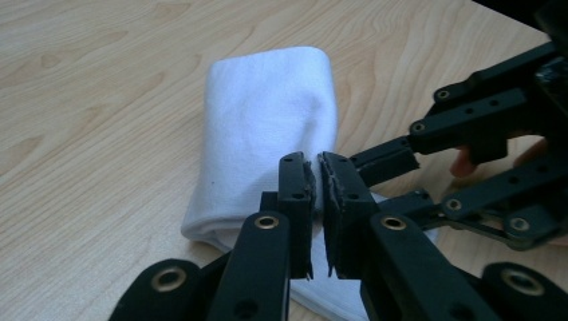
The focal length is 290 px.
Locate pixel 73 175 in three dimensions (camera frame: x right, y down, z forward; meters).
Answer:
(-0.111, 0.008, 0.152)

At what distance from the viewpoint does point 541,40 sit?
32.8 cm

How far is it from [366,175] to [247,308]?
121 mm

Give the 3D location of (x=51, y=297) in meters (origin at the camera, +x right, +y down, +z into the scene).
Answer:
(-0.097, 0.057, 0.120)

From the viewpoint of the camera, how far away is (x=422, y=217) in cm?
13.2

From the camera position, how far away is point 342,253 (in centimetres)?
7.5

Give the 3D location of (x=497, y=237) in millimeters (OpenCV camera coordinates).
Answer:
(85, 31, 115)

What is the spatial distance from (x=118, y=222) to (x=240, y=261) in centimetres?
11.1

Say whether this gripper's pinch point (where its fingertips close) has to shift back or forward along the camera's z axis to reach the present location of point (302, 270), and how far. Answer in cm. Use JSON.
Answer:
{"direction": "back", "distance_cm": 3.7}

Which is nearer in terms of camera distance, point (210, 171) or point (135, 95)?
point (210, 171)

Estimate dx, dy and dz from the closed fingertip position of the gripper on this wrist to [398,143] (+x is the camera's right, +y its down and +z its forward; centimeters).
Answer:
(5.0, -1.6, 3.7)

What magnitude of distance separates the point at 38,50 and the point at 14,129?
0.240 feet

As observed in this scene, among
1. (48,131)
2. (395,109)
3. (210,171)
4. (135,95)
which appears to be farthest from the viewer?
(395,109)

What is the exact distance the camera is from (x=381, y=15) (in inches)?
12.18

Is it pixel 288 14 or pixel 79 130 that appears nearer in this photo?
pixel 79 130

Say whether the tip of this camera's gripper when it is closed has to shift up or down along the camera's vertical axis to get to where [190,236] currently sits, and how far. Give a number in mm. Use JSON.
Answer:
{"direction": "down", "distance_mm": 25}

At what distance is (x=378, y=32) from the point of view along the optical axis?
0.942ft

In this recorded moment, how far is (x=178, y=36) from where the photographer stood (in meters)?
0.234

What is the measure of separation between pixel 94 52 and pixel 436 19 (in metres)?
0.340

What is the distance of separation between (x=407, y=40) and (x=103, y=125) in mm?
275

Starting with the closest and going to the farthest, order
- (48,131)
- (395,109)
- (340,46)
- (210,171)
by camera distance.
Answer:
1. (210,171)
2. (48,131)
3. (395,109)
4. (340,46)

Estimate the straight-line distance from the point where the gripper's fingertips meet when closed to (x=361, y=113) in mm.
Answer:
119

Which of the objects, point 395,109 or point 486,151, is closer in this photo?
point 486,151

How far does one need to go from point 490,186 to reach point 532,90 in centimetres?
5.0

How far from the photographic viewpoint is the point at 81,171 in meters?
0.154

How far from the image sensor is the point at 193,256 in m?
0.138

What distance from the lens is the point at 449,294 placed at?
0.159ft
